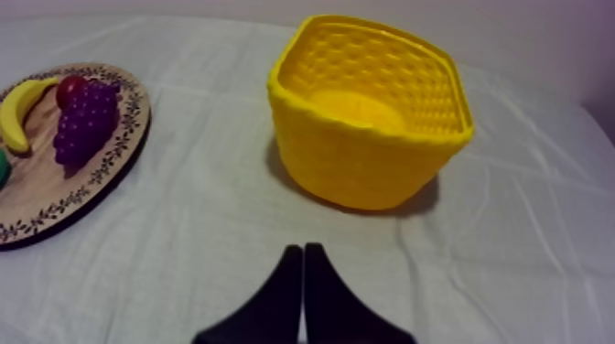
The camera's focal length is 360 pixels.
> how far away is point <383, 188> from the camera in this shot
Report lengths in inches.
11.8
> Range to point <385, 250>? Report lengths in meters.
0.307
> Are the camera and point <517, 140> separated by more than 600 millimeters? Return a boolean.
false
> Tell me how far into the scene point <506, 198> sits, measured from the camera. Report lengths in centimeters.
37.8
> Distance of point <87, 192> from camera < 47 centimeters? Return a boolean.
true
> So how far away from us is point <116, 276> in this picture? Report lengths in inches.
9.6
